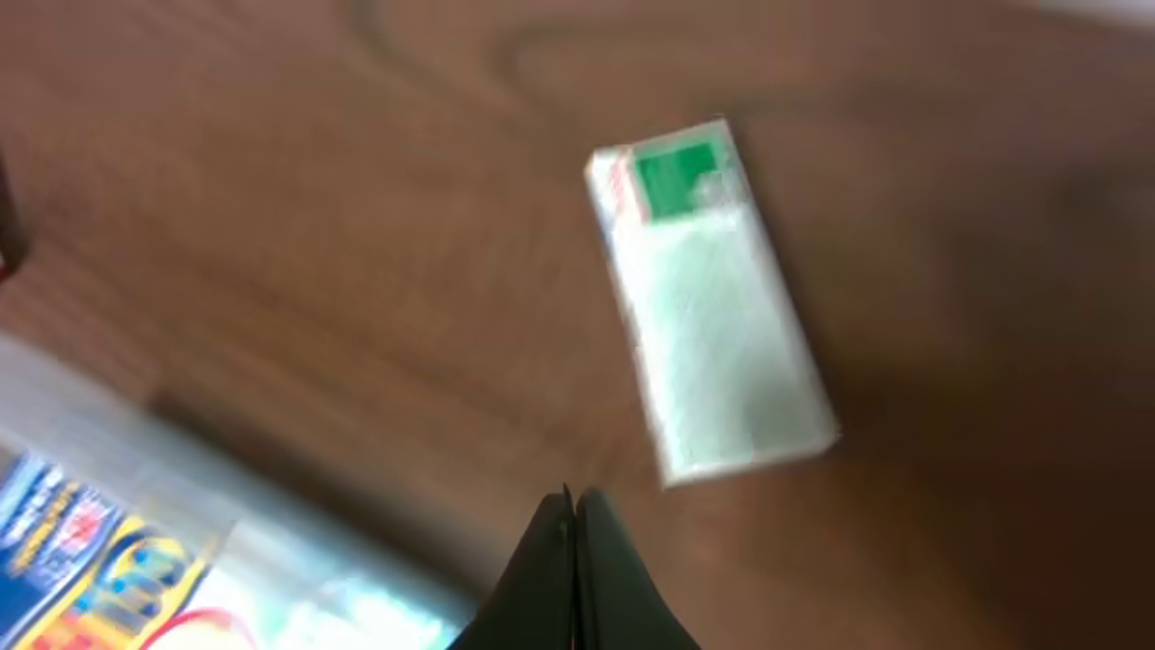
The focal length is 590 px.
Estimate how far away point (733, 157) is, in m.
0.241
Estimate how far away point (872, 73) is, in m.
0.244
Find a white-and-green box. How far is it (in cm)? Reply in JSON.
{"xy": [713, 307], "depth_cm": 19.3}
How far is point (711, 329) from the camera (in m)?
0.191
